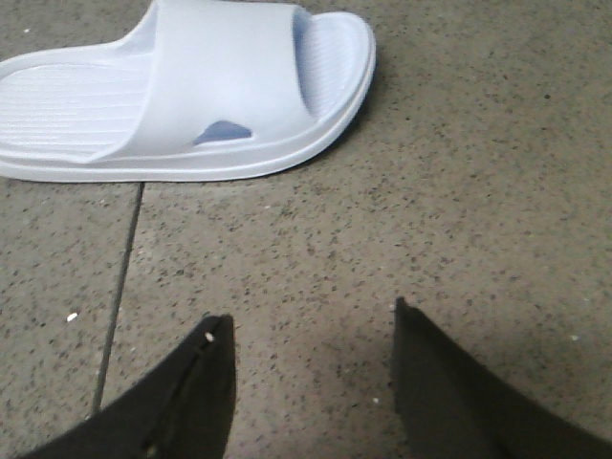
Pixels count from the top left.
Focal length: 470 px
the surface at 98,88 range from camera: 0.278 m.
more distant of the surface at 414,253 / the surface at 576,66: The surface at 576,66.
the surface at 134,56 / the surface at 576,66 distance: 0.268 m.
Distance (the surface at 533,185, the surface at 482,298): 0.072 m.
